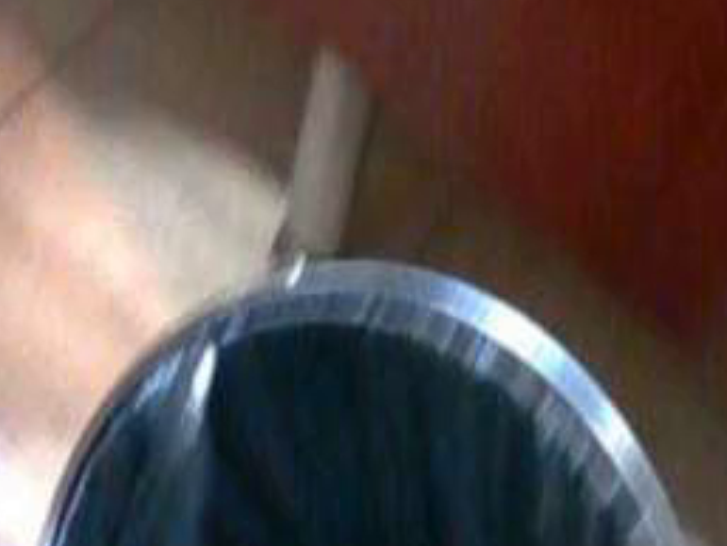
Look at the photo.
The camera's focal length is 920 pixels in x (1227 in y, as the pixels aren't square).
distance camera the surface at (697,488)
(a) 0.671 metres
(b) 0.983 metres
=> (a) 0.671 metres
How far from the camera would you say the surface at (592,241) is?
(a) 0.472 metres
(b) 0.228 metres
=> (a) 0.472 metres
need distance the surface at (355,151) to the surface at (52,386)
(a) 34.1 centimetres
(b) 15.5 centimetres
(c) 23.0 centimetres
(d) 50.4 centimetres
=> (c) 23.0 centimetres
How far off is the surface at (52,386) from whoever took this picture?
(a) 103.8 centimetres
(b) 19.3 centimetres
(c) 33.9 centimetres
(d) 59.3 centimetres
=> (d) 59.3 centimetres
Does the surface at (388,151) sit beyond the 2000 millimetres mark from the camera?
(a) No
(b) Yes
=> (a) No
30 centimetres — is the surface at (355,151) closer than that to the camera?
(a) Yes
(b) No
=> (b) No
